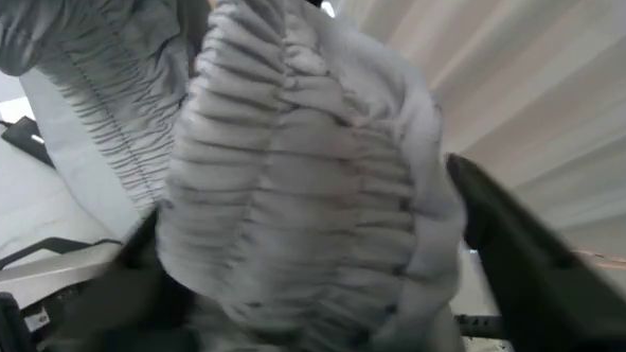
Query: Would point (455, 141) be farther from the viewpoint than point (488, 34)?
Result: yes
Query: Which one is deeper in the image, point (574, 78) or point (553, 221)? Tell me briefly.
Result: Between point (553, 221) and point (574, 78), the greater distance from the camera belongs to point (553, 221).
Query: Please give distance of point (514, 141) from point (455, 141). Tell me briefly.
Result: Going straight from point (514, 141) to point (455, 141) covers 22.6 cm.
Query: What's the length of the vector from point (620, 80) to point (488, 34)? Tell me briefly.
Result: The 3D distance between point (620, 80) and point (488, 34) comes to 35.5 cm.
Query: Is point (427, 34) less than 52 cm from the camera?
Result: no
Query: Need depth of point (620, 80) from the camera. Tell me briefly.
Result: In camera coordinates, point (620, 80) has a depth of 82.9 cm.
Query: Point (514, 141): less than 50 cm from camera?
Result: no
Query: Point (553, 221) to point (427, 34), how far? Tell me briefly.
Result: Point (427, 34) lies at a distance from point (553, 221) of about 75.7 cm.
